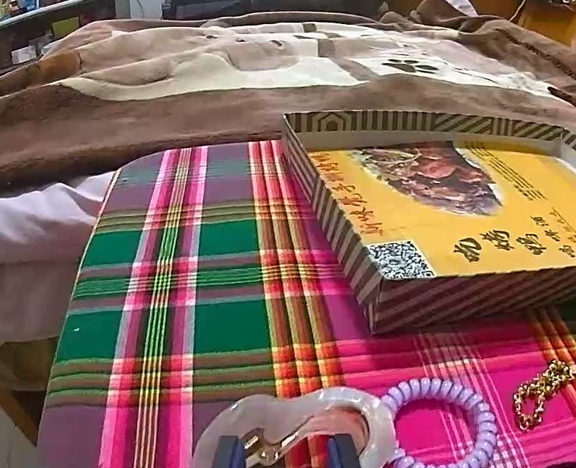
[INFO] farther item, the spot at pixel (x=516, y=214) vs the spot at pixel (x=261, y=254): spot at pixel (x=516, y=214)
[INFO] sensor-to-spot at pixel (x=338, y=59) distance (m): 0.943
[INFO] the spot at pixel (x=339, y=184) depth value (m): 0.332
[INFO] lens-to-spot at pixel (x=188, y=115) distance (m): 0.577
[INFO] the spot at pixel (x=307, y=442) depth (m): 0.158
[INFO] the spot at pixel (x=122, y=62) distance from lens (m): 0.818
[INFO] 3D distance between the spot at pixel (x=122, y=62) and the spot at pixel (x=339, y=184) (m): 0.700
